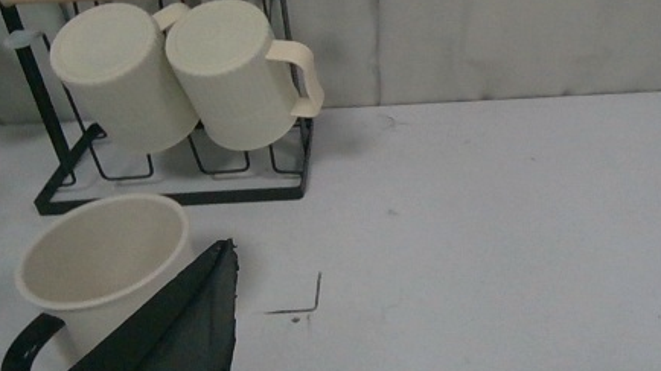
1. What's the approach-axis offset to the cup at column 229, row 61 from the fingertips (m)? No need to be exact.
0.30
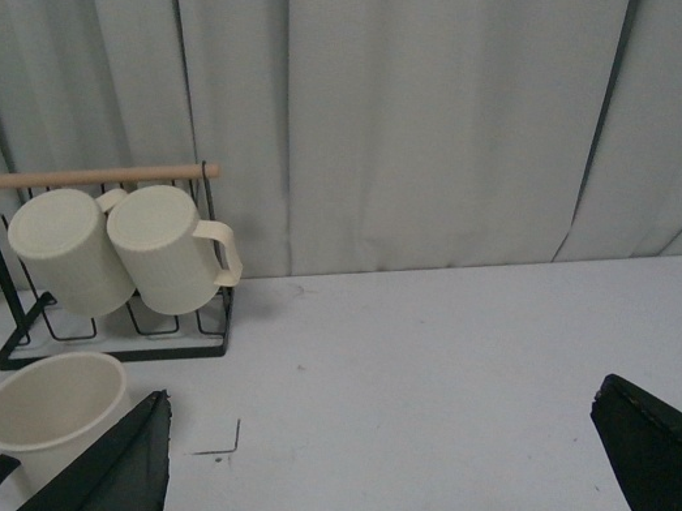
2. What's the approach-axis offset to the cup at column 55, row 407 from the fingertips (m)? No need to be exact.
0.21
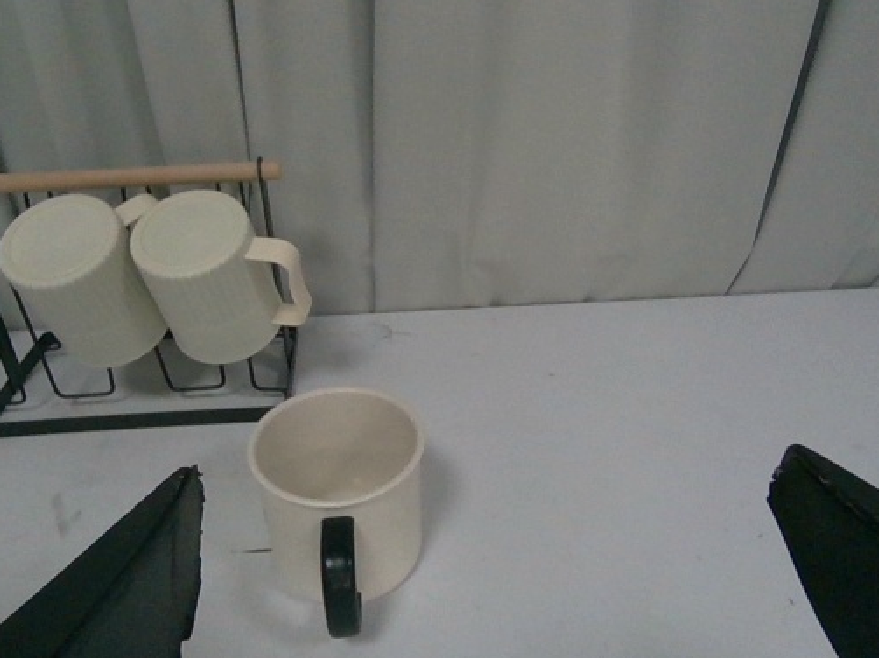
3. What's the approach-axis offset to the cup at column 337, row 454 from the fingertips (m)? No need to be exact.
0.26
